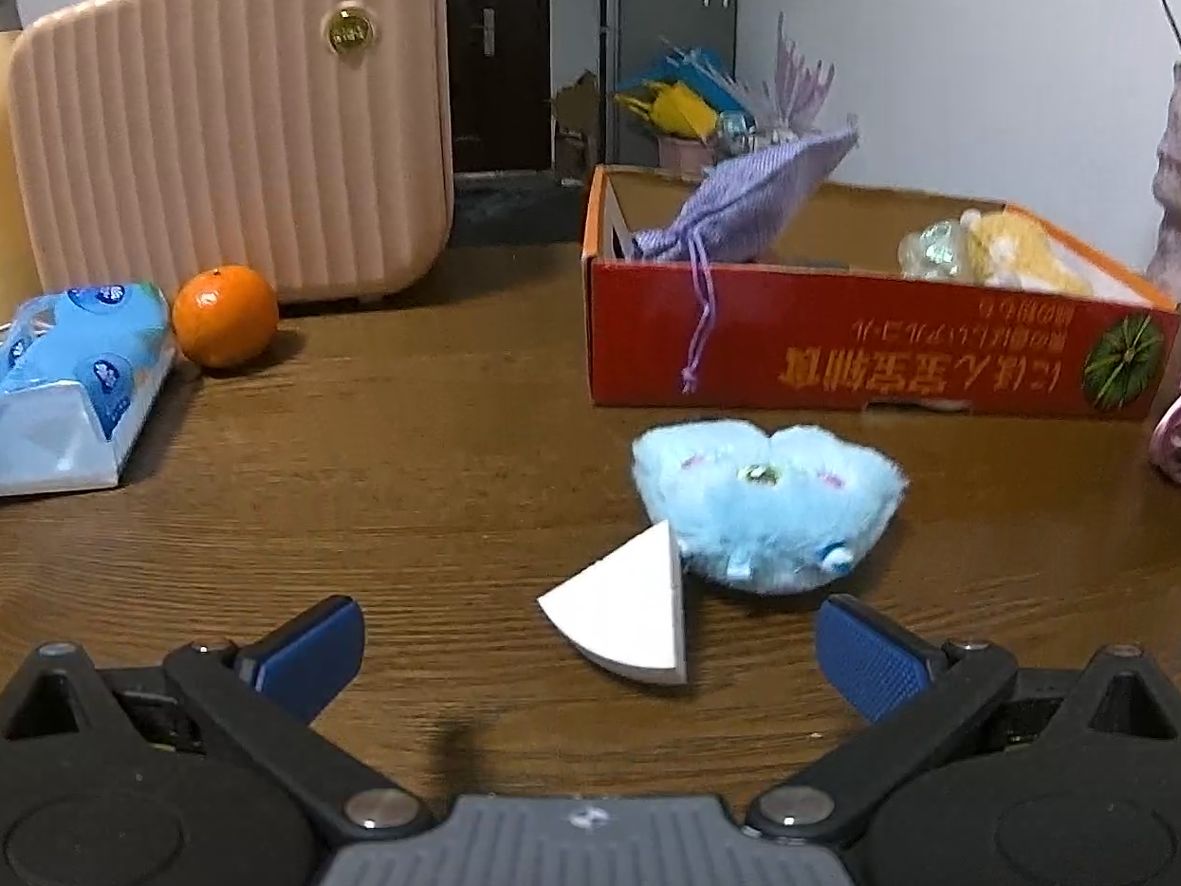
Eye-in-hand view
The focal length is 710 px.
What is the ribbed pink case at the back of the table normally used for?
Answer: It is normally used for carrying and storing belongings, such as when travelling.
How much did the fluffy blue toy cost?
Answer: Can't tell from the photo.
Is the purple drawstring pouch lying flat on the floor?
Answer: No, the purple pouch is resting in the red box.
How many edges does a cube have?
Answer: A cube has 12 edges.
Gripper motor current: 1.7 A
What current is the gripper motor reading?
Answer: The gripper motor current reads 1.7 A.
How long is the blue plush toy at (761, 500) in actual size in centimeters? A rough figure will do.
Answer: 8
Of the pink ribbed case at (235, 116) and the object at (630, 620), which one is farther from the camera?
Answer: pink ribbed case
